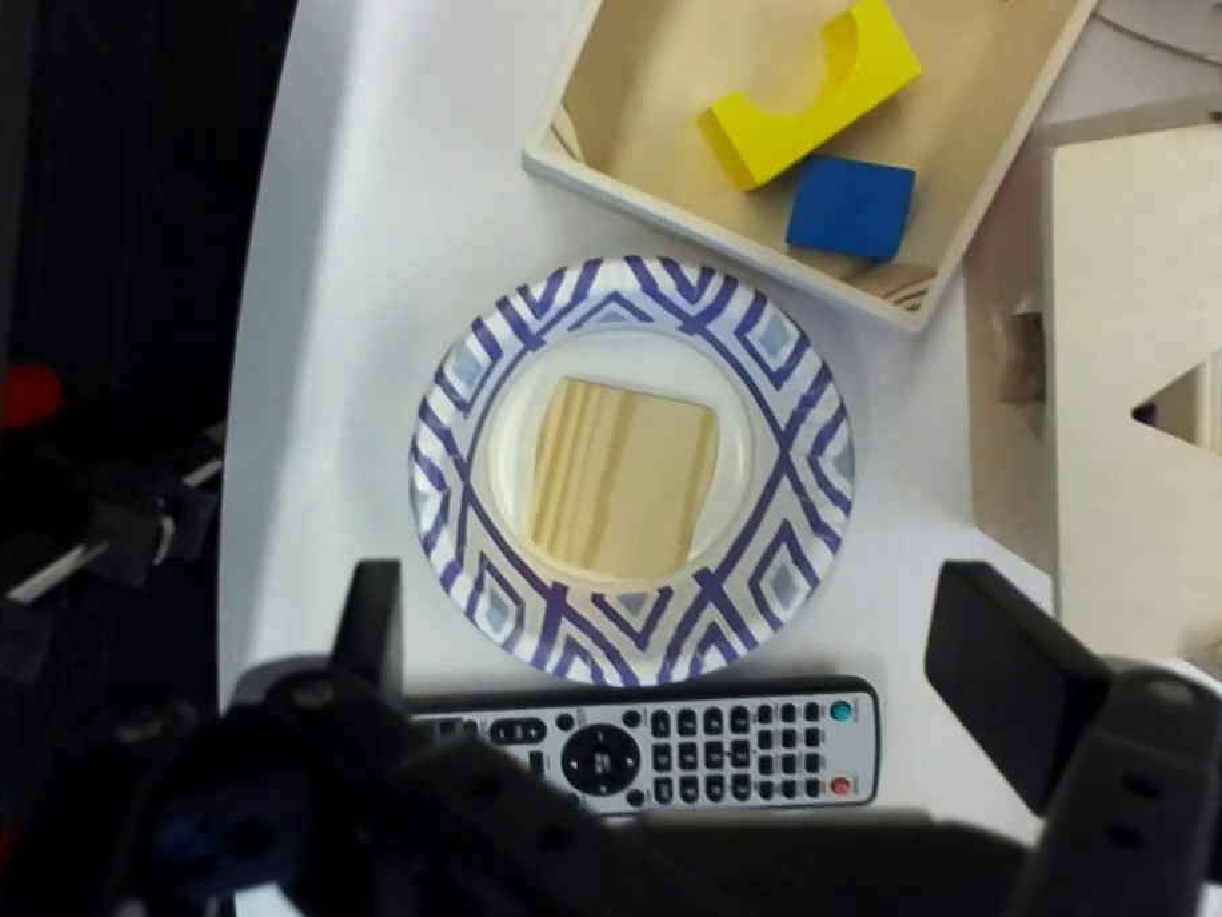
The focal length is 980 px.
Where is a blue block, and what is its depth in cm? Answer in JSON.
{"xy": [854, 208], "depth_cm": 32.2}
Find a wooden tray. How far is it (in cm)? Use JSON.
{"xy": [667, 67], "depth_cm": 33.1}
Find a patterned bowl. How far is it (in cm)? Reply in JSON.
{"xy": [450, 469], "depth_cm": 34.6}
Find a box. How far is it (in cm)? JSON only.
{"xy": [1114, 534], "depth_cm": 23.5}
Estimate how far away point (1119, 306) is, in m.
0.229
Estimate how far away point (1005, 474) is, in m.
0.337
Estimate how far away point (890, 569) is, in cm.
36.8
